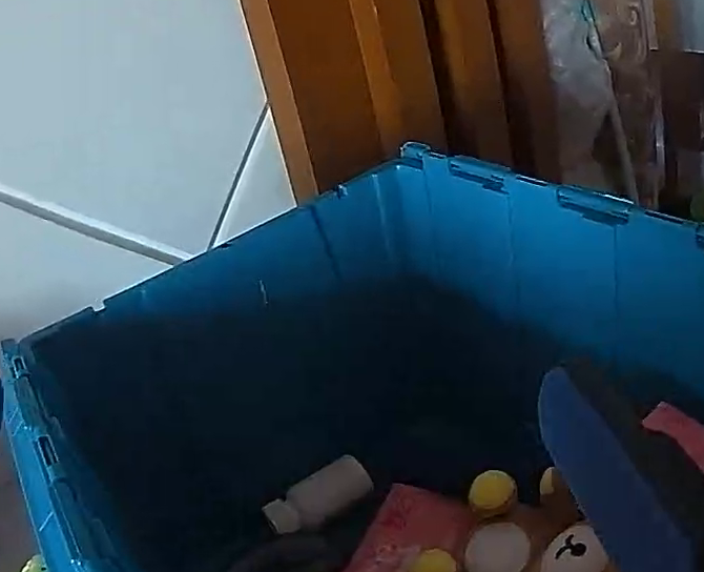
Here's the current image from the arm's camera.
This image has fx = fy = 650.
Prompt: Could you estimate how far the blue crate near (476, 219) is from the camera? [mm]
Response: 537 millimetres

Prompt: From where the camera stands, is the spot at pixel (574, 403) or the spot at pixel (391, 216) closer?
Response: the spot at pixel (574, 403)

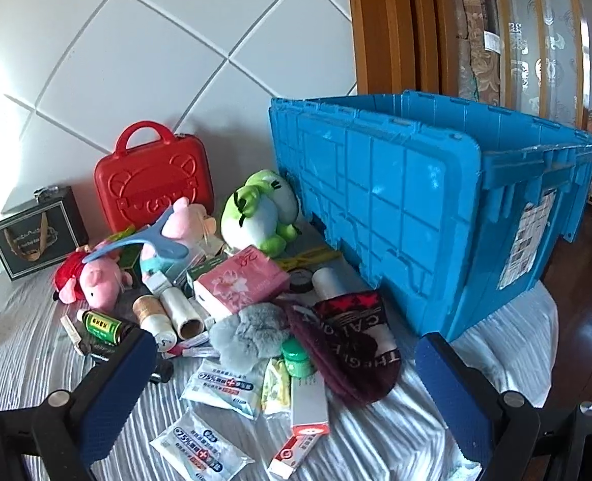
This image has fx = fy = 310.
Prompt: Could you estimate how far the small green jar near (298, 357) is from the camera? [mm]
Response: 350 millimetres

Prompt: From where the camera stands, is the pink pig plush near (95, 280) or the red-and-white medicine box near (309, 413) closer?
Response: the red-and-white medicine box

